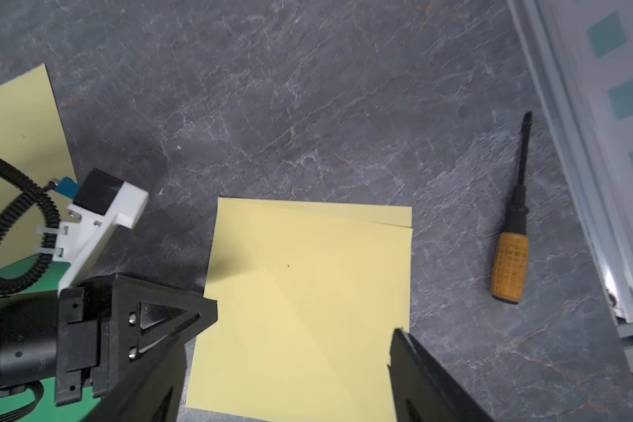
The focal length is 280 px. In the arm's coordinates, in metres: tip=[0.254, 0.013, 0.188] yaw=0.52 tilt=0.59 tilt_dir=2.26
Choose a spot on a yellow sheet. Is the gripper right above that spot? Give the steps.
Yellow sheet: at (308, 279)
Spot straight below the gripper: (304, 279)
Offset right in the image ≈ 0.004 m
Offset up in the image ≈ 0.000 m
Image right, in the arm's axes = (cos(yaw), sin(yaw)) = (cos(0.52), sin(0.52)) = (0.868, 0.497)
Image up, in the arm's axes = (-sin(yaw), cos(yaw)) = (-0.497, 0.868)
Move = offset right × image right + offset up × image up = 0.004 × (0.868, 0.497) + 0.000 × (-0.497, 0.868) = (0.003, 0.002) m
Goal = tip + move = (0.254, 0.013) + (0.003, 0.002) = (0.257, 0.015) m
Distance to move = √(0.003² + 0.002²) = 0.004 m
Lined up (within 0.02 m)? 0.004 < 0.02, so yes
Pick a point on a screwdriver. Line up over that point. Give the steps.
Screwdriver: at (510, 266)
Spot straight below the gripper: (304, 279)
Offset right in the image ≈ 0.175 m
Offset up in the image ≈ 0.016 m
Image right, in the arm's axes = (cos(yaw), sin(yaw)) = (cos(0.52), sin(0.52)) = (0.868, 0.497)
Image up, in the arm's axes = (-sin(yaw), cos(yaw)) = (-0.497, 0.868)
Move = offset right × image right + offset up × image up = 0.175 × (0.868, 0.497) + 0.016 × (-0.497, 0.868) = (0.144, 0.101) m
Goal = tip + move = (0.254, 0.013) + (0.144, 0.101) = (0.398, 0.114) m
Distance to move = √(0.144² + 0.101²) = 0.176 m
Lined up before moving (within 0.02 m)? 0.176 ≥ 0.02, so no
